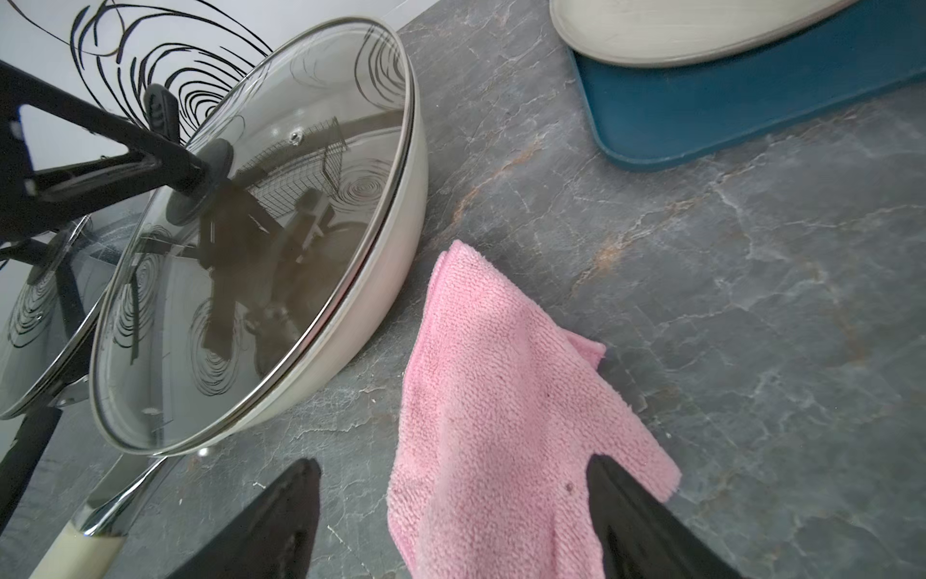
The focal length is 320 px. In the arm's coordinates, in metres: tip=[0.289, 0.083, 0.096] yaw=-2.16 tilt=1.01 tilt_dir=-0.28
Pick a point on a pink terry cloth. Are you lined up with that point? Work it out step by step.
Pink terry cloth: pixel (509, 415)
Going straight down, the gripper lands at: (517, 471)
Offset right in the picture ≈ 0.000 m
Offset up in the picture ≈ 0.022 m
Picture right, in the arm's axes = (cos(yaw), sin(yaw)) = (cos(-2.16), sin(-2.16)) = (-0.556, -0.831)
Picture up, in the arm's axes = (-sin(yaw), cos(yaw)) = (0.831, -0.556)
Move = offset right × picture right + offset up × picture up = 0.000 × (-0.556, -0.831) + 0.022 × (0.831, -0.556) = (0.018, -0.012) m
New position = tip + move = (0.289, 0.083) + (0.018, -0.012) = (0.307, 0.071) m
Distance to move = √(0.018² + (-0.012)²) = 0.022 m
Lined up (within 0.02 m)? 0.022 ≥ 0.02, so no
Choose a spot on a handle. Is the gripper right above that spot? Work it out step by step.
Handle: pixel (78, 558)
Going straight down, the gripper lands at: (517, 471)
Offset right in the picture ≈ -0.218 m
Offset up in the picture ≈ -0.039 m
Picture right, in the arm's axes = (cos(yaw), sin(yaw)) = (cos(-2.16), sin(-2.16)) = (-0.556, -0.831)
Picture up, in the arm's axes = (-sin(yaw), cos(yaw)) = (0.831, -0.556)
Move = offset right × picture right + offset up × picture up = -0.218 × (-0.556, -0.831) + (-0.039) × (0.831, -0.556) = (0.089, 0.203) m
New position = tip + move = (0.289, 0.083) + (0.089, 0.203) = (0.378, 0.286) m
Distance to move = √(0.089² + 0.203²) = 0.222 m
Lined up (within 0.02 m)? 0.222 ≥ 0.02, so no
